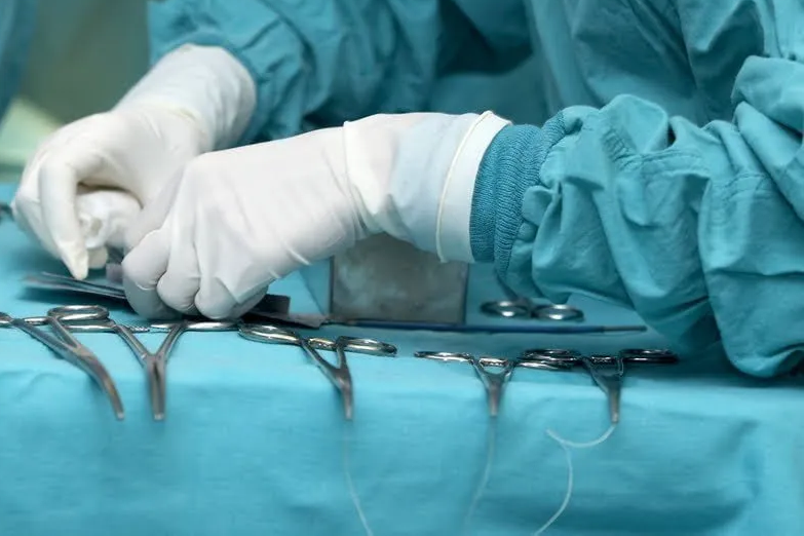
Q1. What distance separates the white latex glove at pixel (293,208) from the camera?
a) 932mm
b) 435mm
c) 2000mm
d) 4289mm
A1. a

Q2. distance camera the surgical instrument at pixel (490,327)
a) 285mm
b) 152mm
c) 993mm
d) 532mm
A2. c

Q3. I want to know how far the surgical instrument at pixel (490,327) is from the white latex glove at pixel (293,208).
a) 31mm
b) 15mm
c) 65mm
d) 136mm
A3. d

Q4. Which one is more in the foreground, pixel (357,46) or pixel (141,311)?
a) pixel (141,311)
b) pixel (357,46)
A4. a

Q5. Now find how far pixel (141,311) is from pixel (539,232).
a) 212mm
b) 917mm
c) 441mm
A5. a

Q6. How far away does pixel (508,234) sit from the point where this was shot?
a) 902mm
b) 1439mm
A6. a

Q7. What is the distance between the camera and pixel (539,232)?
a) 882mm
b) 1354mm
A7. a

